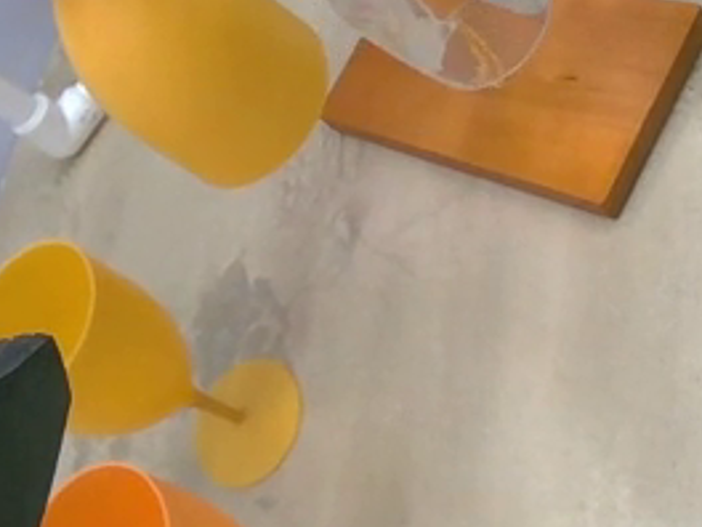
What's the distance to the spot at pixel [269, 493] from the camera position, in centimetres? Return JSON. -> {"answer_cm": 62.8}
What's farther from the viewpoint: the spot at pixel [562, 387] or the spot at pixel [386, 272]? Return JSON. -> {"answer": "spot at pixel [386, 272]"}
Work out whether the spot at pixel [123, 206] or the spot at pixel [674, 413] is the more distant one. Return JSON. -> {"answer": "spot at pixel [123, 206]"}
Which is closer: the spot at pixel [602, 416], the spot at pixel [469, 147]? Return JSON. -> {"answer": "spot at pixel [602, 416]"}
How far does the spot at pixel [123, 206] sit from the spot at pixel [469, 147], in centimetres? Return JSON. -> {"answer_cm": 28.5}
